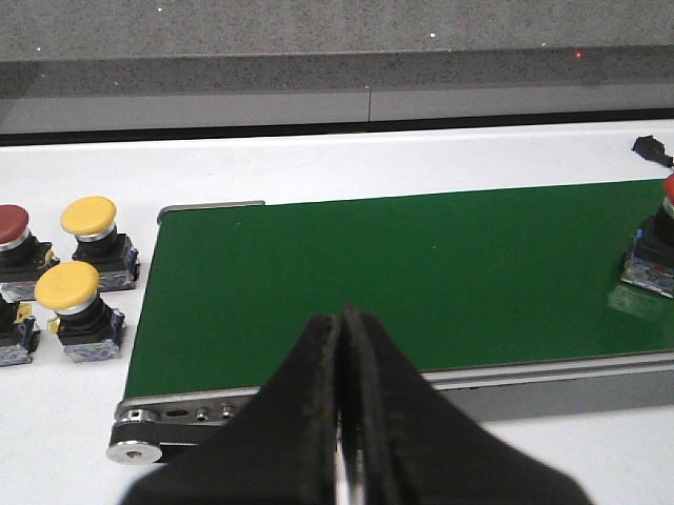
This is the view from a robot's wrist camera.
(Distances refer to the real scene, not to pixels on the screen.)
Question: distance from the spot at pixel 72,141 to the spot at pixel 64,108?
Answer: 38 millimeters

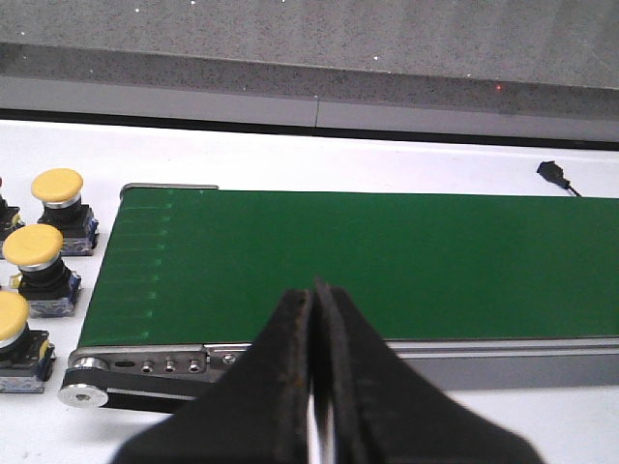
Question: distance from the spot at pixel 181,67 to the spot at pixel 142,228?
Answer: 237 millimeters

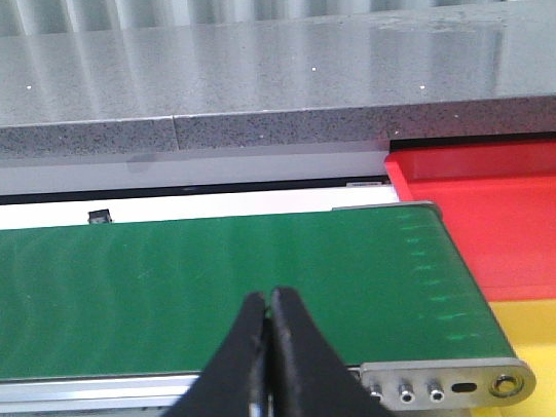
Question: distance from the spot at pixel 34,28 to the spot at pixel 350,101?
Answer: 745 millimeters

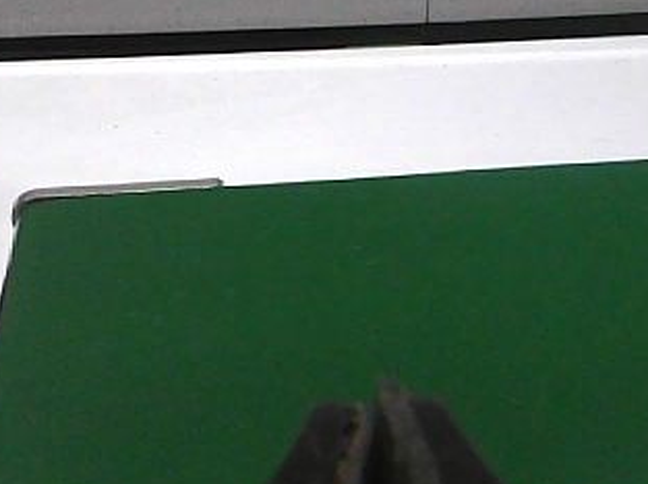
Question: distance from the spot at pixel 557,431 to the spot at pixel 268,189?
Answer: 147 millimeters

